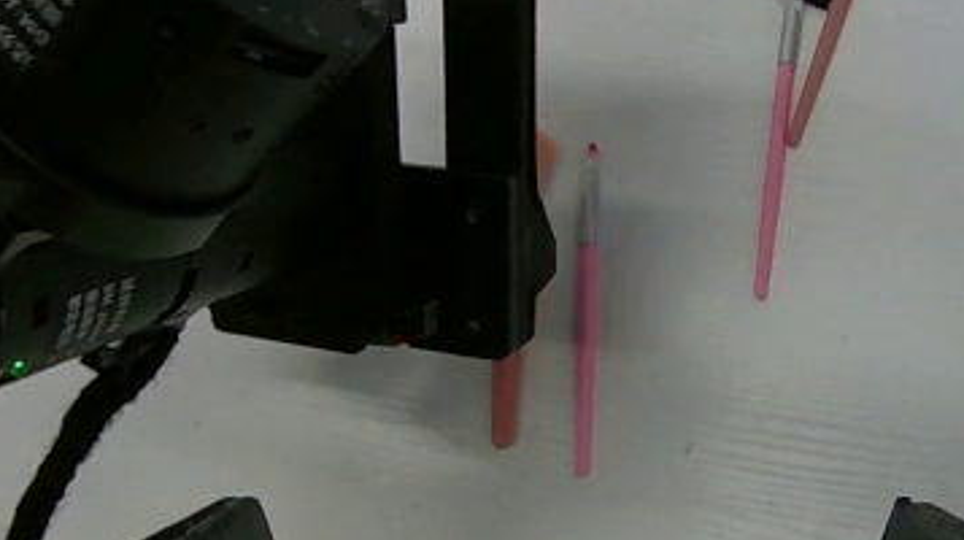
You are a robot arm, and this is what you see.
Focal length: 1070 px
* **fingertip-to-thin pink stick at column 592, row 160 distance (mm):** 248
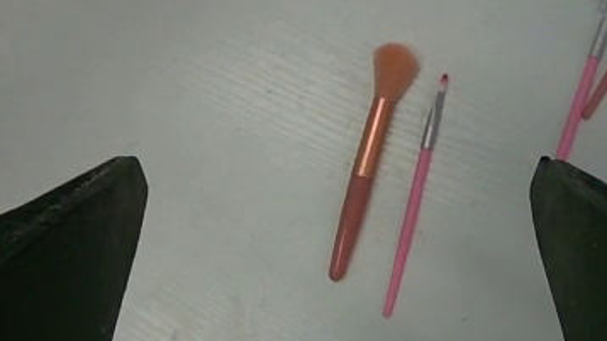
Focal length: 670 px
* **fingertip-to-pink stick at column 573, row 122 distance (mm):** 203
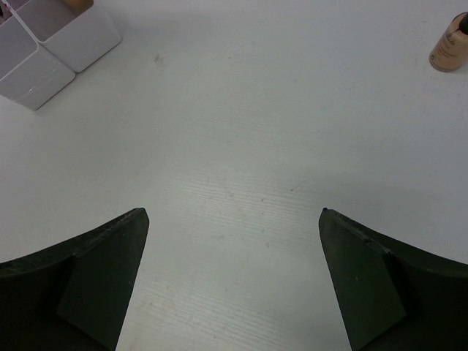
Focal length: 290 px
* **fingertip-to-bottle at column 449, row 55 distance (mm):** 319
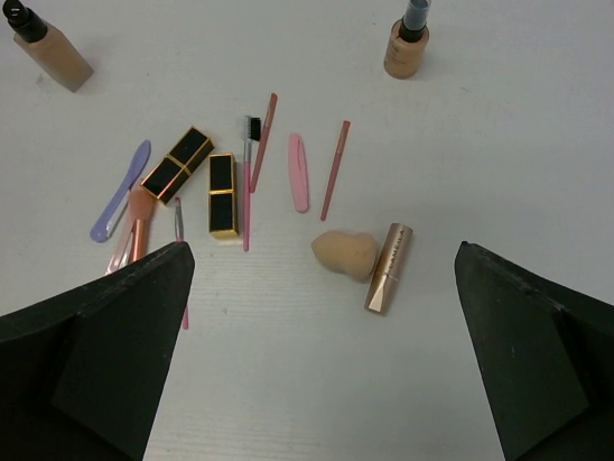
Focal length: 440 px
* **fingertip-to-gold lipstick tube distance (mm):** 241
